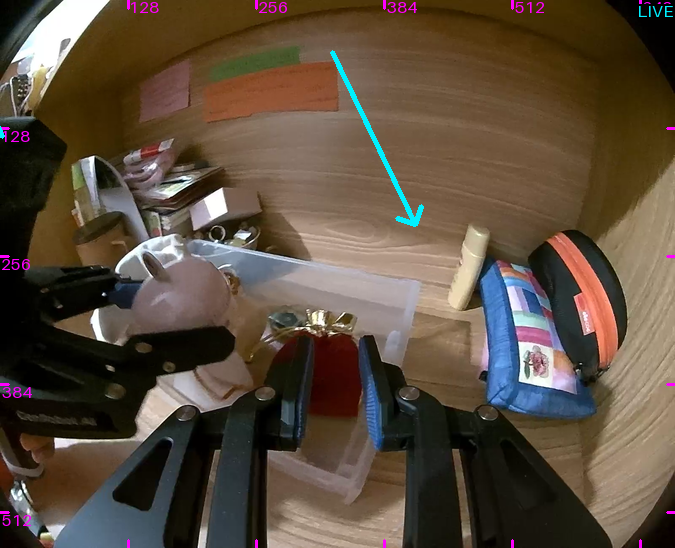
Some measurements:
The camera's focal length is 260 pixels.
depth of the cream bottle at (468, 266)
0.254 meters
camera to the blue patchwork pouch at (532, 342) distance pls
0.160 meters
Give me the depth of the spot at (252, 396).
0.077 meters
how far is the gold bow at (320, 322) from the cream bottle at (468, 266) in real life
0.170 meters
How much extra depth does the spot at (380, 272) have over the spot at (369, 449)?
0.252 meters
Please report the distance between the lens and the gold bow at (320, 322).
0.208 meters
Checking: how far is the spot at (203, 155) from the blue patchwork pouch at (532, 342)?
0.469 meters
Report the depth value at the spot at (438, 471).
0.046 meters
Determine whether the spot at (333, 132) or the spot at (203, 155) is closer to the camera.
The spot at (333, 132)
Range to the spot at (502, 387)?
0.147 meters
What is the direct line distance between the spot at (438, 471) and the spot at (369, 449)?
0.061 meters
